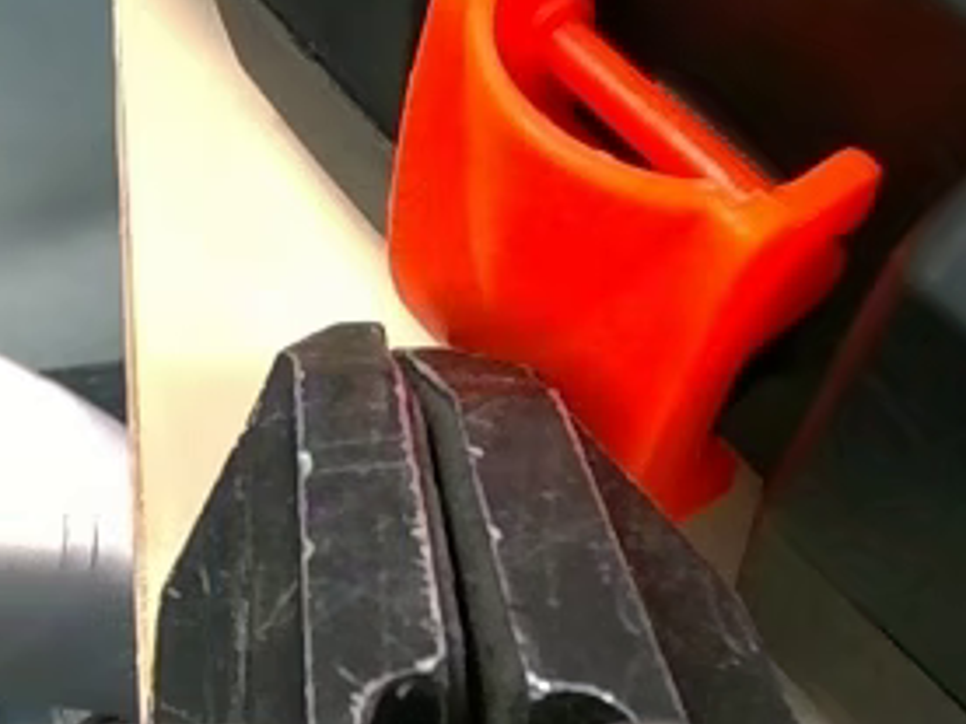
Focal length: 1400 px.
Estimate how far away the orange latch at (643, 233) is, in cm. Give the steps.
Real size ~ 2.9 cm
Edge pixels: (413, 56), (776, 335)
Size in the image = sqrt((776 - 413)**2 + (335 - 56)**2) = 458 px
Depth = focal length * real size / size in the image = 1400 * 2.9 / 458 = 8.9 cm
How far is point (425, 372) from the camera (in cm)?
8.6
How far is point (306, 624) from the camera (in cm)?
6.3
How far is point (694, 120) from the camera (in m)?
0.093
